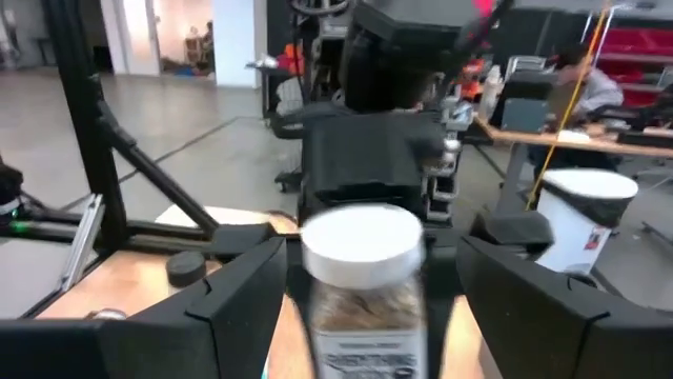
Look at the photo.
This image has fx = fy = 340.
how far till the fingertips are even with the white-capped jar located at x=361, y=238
1.4 cm
